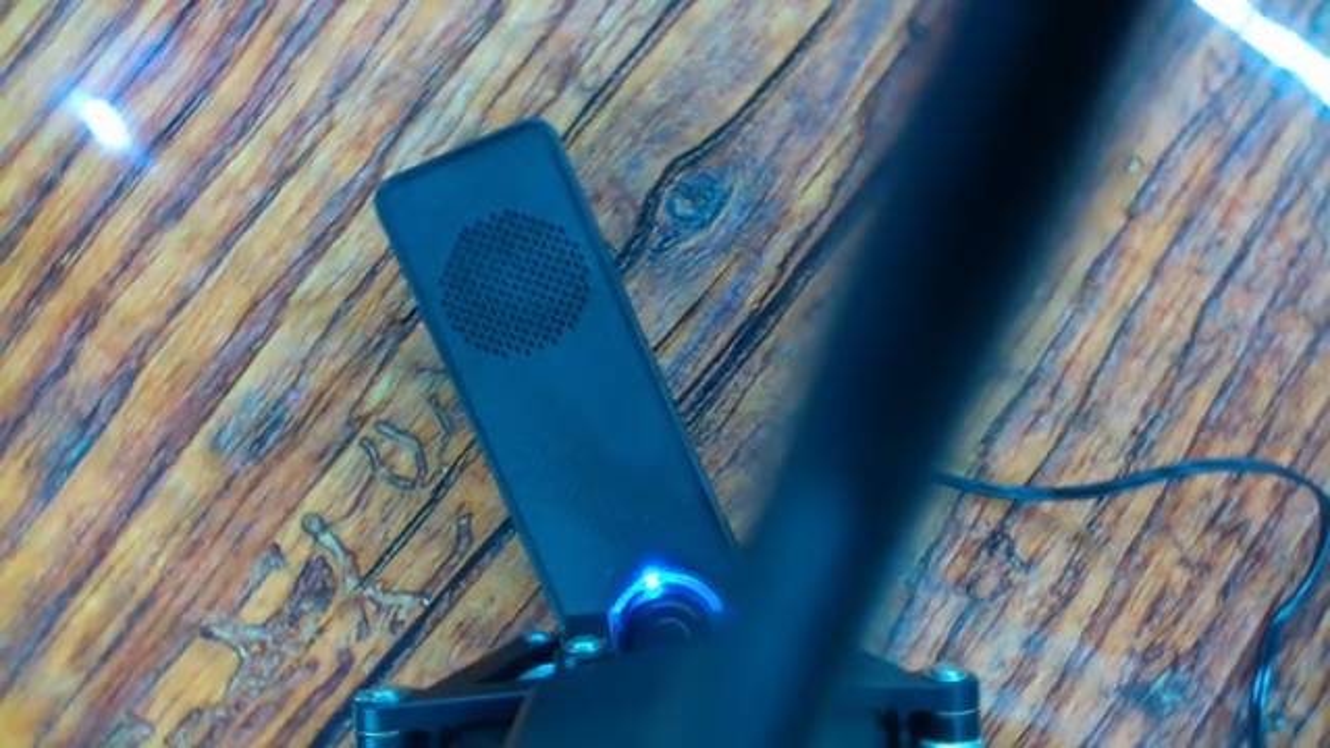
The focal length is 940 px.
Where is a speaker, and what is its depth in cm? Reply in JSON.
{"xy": [487, 219], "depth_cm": 27.9}
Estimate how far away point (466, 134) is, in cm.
33.5
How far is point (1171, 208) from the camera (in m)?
0.349
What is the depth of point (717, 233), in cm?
34.0
